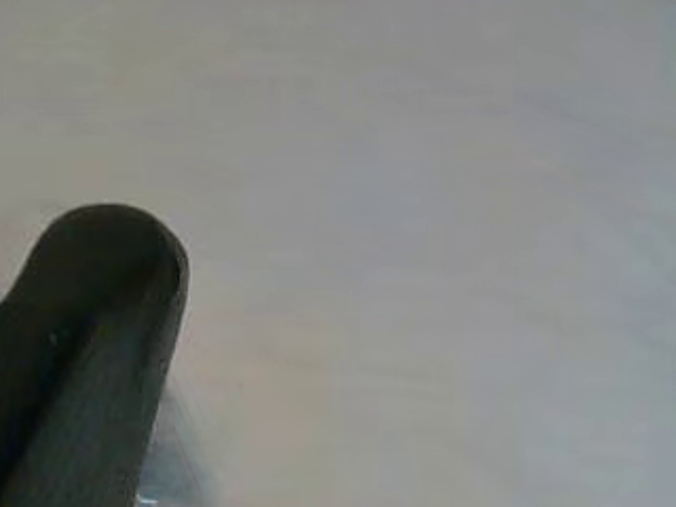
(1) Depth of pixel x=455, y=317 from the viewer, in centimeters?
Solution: 40.6 cm
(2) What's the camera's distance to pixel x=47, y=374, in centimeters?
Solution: 6.9 cm
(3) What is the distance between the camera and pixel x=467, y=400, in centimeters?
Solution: 36.2 cm
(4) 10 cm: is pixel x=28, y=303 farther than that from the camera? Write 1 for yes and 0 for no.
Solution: 0
